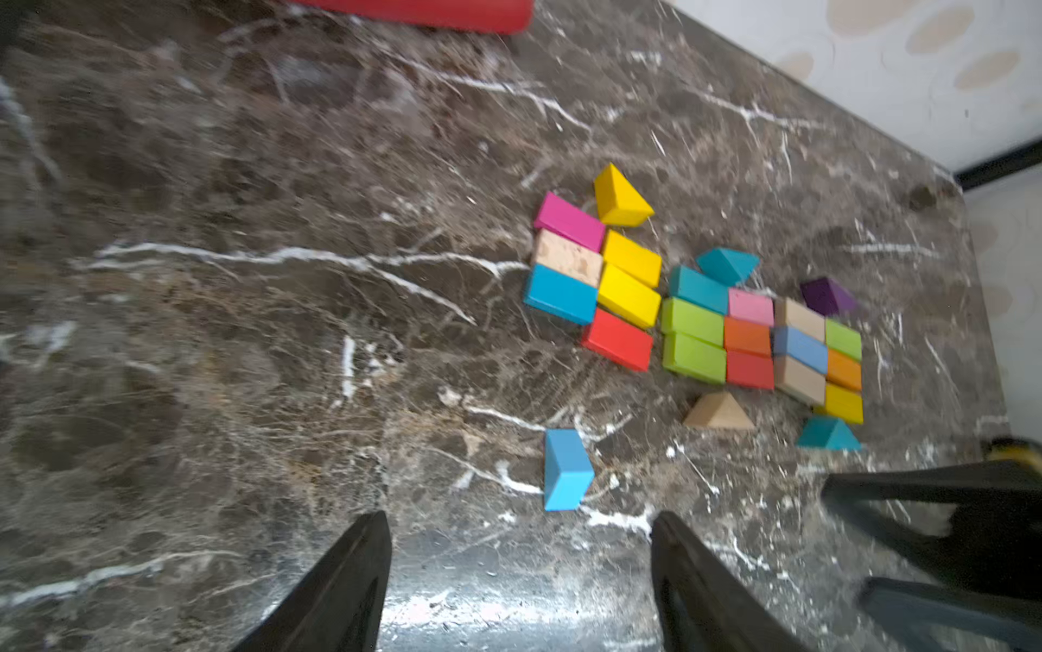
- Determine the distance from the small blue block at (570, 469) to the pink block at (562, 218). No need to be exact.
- 7 in
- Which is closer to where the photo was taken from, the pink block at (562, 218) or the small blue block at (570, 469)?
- the small blue block
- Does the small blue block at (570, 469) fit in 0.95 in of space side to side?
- no
